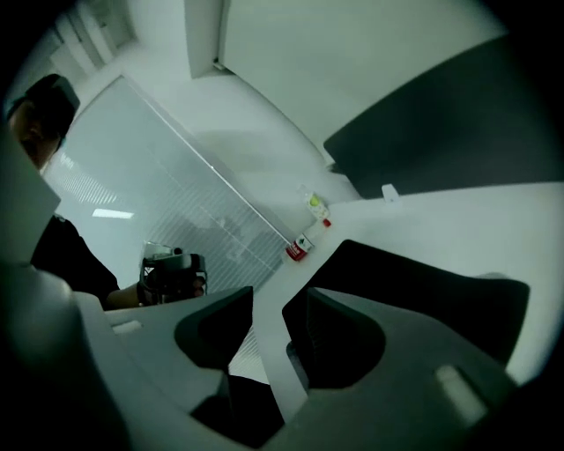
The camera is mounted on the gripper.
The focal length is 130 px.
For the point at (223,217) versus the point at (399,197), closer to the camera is the point at (399,197).
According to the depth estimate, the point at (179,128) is 43.2 cm from the camera.
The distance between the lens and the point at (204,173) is 50.5 cm.
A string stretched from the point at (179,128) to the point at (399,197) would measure 87.8 cm.
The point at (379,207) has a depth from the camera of 34.6 cm.
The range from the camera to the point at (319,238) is 48.4 cm.
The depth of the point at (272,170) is 57.2 cm.
